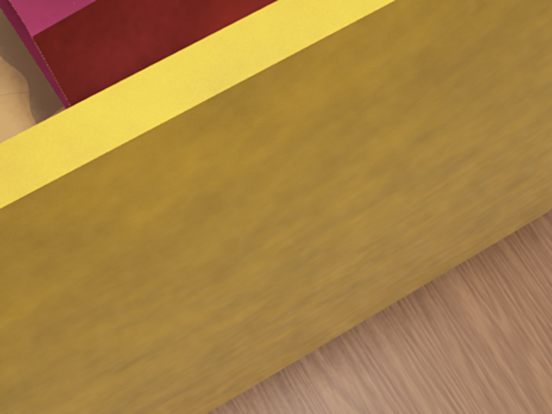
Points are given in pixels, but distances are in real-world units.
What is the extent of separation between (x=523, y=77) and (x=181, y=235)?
228 mm

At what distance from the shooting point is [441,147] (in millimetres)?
540

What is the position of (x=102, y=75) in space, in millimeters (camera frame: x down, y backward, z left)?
(-85, -545, 112)

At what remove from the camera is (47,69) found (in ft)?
2.493

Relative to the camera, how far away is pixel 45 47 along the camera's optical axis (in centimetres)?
47.9

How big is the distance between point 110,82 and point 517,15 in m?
0.282

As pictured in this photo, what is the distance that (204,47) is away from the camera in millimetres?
285

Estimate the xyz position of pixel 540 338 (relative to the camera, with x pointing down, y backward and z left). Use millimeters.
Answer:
(217, -1390, -436)

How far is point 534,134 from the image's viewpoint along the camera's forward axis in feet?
2.251

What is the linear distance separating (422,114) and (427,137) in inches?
2.13

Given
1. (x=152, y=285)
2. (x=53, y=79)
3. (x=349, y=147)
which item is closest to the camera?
(x=349, y=147)

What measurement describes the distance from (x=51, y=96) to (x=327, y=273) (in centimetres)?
29.5

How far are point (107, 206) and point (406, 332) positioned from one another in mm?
1129

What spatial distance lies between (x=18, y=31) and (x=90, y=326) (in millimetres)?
406

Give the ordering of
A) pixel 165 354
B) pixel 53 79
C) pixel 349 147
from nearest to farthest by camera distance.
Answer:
pixel 349 147 < pixel 165 354 < pixel 53 79

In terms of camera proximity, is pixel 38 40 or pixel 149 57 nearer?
pixel 38 40

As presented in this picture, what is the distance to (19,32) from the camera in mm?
770

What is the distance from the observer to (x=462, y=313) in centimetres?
140.0

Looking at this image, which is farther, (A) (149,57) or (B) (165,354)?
(B) (165,354)

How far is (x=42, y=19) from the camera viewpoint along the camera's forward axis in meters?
0.466

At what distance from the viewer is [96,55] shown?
52.0 cm

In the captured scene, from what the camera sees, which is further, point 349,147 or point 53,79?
point 53,79

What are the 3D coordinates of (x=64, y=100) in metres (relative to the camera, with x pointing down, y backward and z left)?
(-0.095, -0.751, 0.189)
